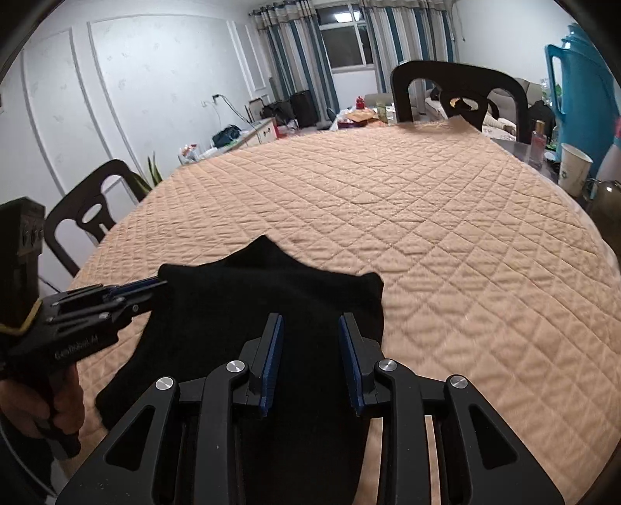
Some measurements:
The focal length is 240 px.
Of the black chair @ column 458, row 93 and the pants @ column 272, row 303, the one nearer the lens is the pants.
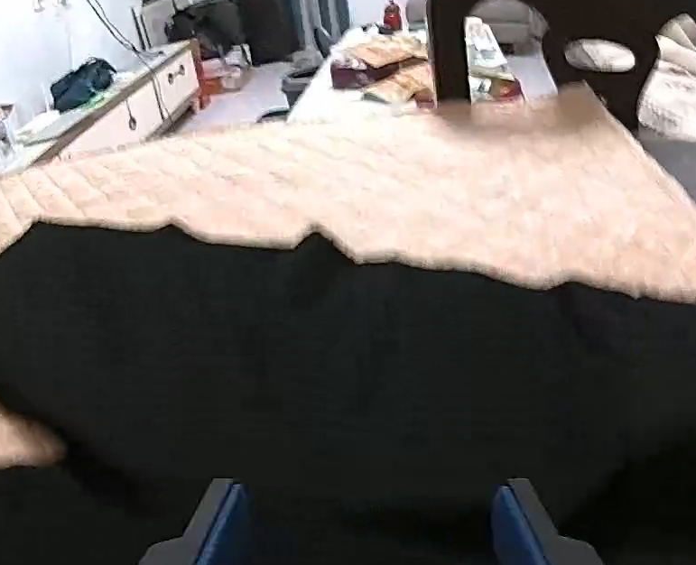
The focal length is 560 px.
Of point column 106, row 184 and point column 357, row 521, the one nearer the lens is point column 357, row 521.
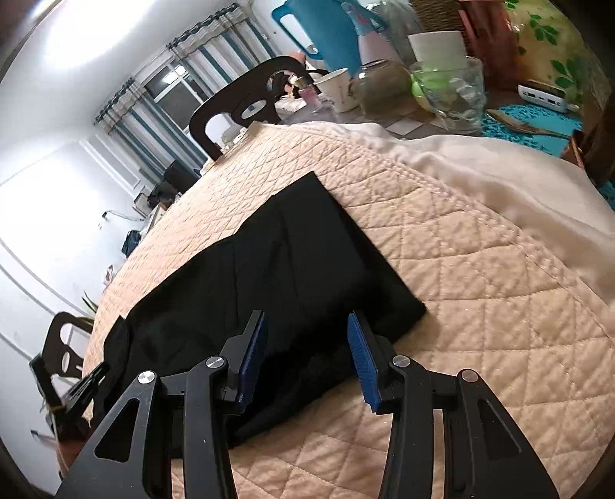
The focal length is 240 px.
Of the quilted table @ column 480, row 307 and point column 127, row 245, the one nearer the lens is the quilted table @ column 480, row 307.
